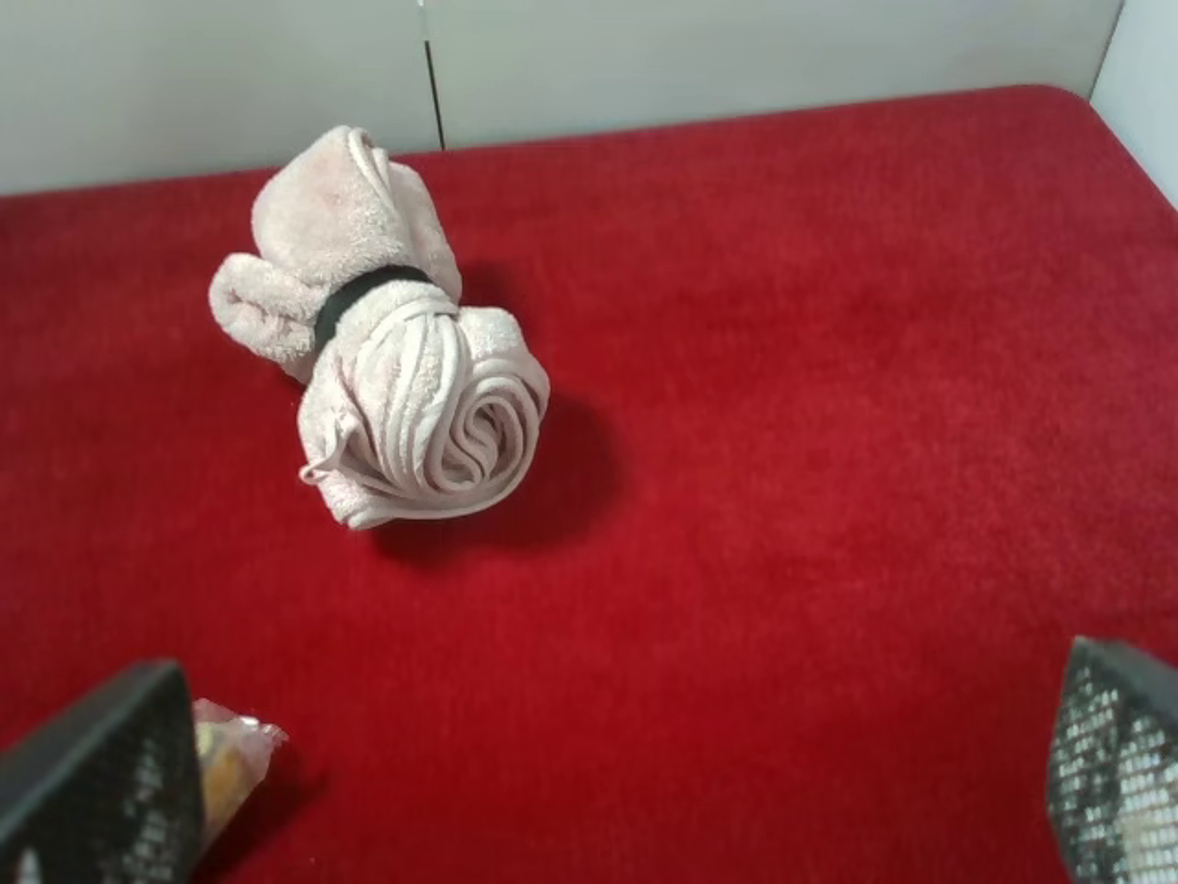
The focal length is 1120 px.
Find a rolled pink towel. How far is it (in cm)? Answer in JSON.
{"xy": [396, 360], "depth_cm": 42.9}
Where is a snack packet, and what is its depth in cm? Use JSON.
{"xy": [229, 767], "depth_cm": 38.2}
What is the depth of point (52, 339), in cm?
56.2
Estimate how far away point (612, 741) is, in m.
0.416
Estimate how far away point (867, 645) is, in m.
0.441
